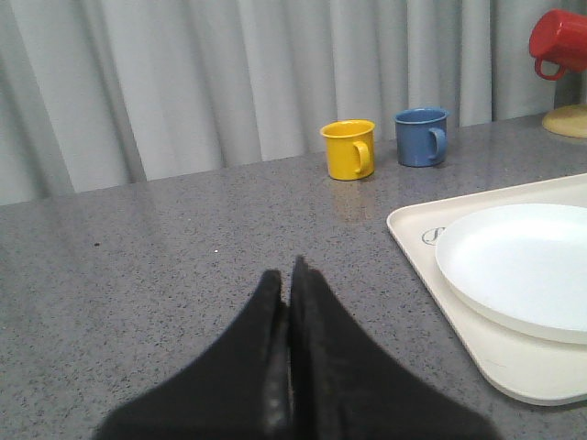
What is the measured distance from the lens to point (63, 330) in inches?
16.30

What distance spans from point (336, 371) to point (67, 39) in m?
0.726

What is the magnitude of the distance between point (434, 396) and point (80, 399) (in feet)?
1.122

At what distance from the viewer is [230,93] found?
2.411 ft

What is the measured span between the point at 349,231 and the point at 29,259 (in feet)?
1.286

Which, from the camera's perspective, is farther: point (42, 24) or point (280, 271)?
point (42, 24)

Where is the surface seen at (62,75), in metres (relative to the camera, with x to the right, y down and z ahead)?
(-0.345, -0.185, 0.676)

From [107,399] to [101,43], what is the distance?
538mm

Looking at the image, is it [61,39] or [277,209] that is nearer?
[277,209]

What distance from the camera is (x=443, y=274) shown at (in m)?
0.369

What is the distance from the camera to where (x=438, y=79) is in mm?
753

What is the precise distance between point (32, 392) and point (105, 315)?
9.1 centimetres

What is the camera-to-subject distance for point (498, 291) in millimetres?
369

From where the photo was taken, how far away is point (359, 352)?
0.257 ft

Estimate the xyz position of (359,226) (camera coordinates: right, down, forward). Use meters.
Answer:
(0.074, 0.031, 0.508)

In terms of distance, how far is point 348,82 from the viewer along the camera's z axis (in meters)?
0.734

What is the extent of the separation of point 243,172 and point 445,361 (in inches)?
19.16

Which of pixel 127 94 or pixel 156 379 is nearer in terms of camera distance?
pixel 156 379

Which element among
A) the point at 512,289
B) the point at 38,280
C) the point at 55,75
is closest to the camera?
the point at 512,289

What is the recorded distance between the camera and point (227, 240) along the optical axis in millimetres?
525

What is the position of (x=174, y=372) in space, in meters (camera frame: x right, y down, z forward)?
(-0.089, 0.129, 0.337)

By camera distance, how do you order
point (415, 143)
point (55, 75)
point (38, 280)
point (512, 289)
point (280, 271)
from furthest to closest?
1. point (55, 75)
2. point (415, 143)
3. point (38, 280)
4. point (280, 271)
5. point (512, 289)

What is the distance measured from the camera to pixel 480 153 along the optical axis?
66.3 cm
